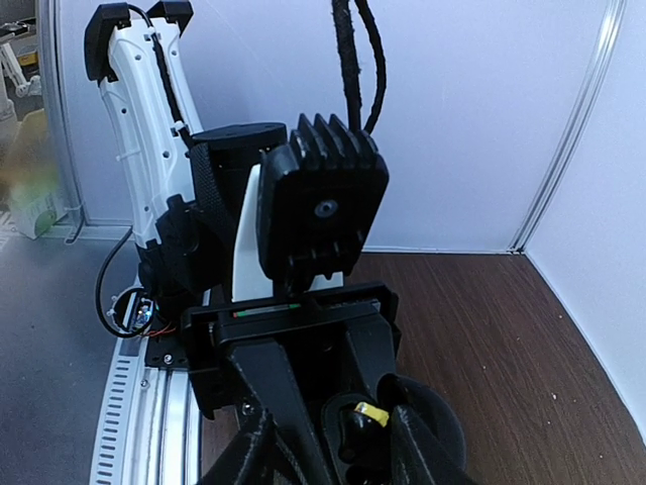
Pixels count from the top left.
Question: Determine the distance from pixel 125,402 to pixel 513,71. Give it in metres.
Answer: 0.808 m

Question: From the camera's point of view, which is nearer: pixel 123,309 or pixel 437,228?
Answer: pixel 123,309

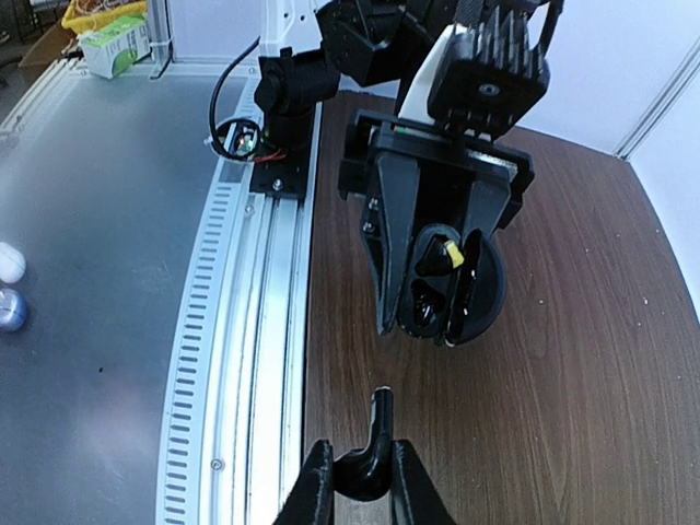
Question: Determine the distance from pixel 246,34 to pixel 155,189. Give it in metres.
Answer: 0.330 m

Question: From the camera's point of view, which is nearer: pixel 663,179 or pixel 221,383?
Answer: pixel 221,383

